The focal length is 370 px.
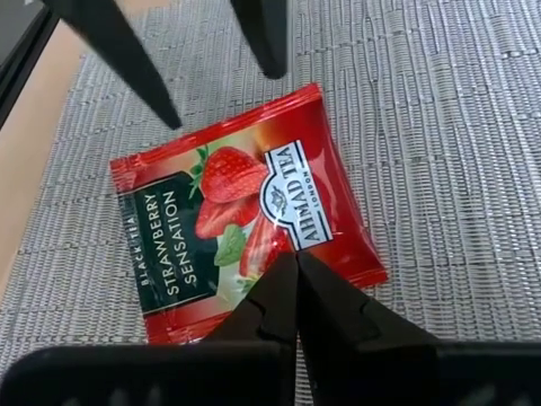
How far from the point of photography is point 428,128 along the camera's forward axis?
0.185 metres

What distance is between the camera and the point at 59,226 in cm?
22.6

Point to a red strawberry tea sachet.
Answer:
[236, 220]

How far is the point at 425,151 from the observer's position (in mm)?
181

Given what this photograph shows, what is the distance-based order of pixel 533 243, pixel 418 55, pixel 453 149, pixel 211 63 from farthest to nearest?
pixel 211 63, pixel 418 55, pixel 453 149, pixel 533 243

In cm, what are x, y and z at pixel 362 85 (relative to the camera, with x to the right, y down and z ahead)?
(5.1, -6.6, 20.5)

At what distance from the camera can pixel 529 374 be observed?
0.036 meters

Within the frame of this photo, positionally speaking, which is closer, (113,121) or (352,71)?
(352,71)

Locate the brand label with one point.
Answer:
(307, 230)

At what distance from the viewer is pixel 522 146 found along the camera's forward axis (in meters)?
0.169

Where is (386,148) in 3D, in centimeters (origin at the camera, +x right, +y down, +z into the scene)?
(5.9, -2.8, 18.8)

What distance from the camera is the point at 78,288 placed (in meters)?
0.205

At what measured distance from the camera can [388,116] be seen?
19.3cm

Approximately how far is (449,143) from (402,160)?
2.3 centimetres

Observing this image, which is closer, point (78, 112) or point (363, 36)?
point (363, 36)

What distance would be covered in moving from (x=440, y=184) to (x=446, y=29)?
0.307 feet

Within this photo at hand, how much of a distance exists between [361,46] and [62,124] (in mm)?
210

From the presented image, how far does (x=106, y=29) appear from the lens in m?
0.090

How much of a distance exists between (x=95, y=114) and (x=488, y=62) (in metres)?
0.245
